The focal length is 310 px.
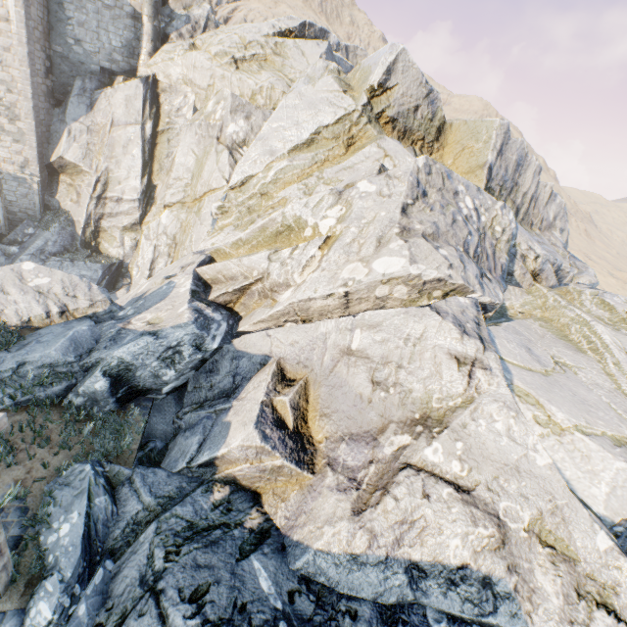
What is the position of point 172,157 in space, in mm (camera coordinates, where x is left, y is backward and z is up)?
(10027, -22359, 11145)

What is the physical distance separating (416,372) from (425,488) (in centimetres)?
201

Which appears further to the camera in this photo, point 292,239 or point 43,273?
point 43,273

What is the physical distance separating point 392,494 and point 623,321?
37.7ft

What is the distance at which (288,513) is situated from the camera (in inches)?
199

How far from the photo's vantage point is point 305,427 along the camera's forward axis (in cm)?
634

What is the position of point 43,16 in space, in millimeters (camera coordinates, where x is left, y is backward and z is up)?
(18012, -20922, 19843)

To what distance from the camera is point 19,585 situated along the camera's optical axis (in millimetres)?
4625

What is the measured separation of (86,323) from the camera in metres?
8.95

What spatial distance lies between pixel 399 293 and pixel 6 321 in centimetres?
1123

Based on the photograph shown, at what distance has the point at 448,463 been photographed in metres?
4.65

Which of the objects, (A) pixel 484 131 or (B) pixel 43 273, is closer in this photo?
(B) pixel 43 273

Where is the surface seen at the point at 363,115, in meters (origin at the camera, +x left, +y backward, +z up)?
(-2.44, -15.15, 9.59)

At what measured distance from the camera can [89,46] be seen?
74.0ft

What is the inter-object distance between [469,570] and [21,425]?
27.7 ft

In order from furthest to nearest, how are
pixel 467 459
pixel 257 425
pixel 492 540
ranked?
pixel 257 425 → pixel 467 459 → pixel 492 540

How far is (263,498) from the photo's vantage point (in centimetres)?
551

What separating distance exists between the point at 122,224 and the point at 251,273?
720 inches

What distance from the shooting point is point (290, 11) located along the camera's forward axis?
5816 cm

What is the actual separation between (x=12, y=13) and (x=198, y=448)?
95.9 feet

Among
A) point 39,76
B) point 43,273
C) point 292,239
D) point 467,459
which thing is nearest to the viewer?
point 467,459

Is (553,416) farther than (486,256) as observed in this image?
No

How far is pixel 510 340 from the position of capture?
30.7 feet
